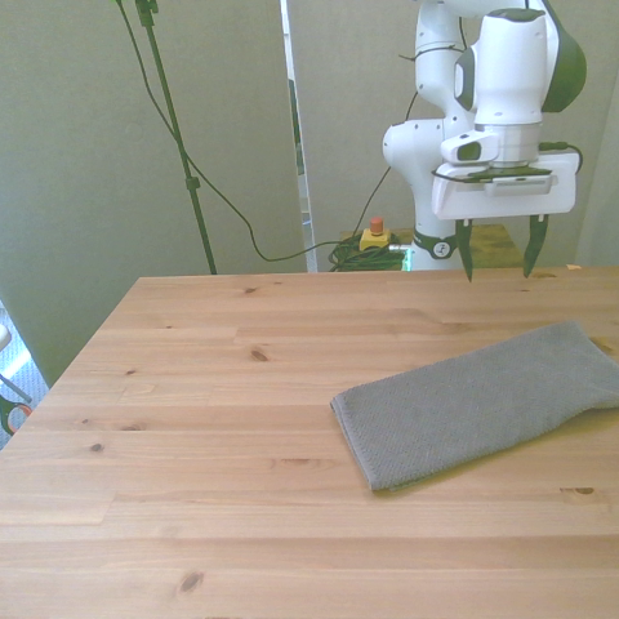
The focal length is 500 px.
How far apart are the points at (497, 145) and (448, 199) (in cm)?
9.4
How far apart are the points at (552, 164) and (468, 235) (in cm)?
14.4
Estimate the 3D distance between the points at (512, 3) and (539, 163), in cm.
28.9
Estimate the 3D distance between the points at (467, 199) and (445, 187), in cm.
3.7
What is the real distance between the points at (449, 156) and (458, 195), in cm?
5.8
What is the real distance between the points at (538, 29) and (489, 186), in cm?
19.1
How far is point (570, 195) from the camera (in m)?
0.691
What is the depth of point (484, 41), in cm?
61.1
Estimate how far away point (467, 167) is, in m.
0.662
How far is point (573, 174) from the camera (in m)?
0.679
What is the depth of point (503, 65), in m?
0.599
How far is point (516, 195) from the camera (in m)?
0.689
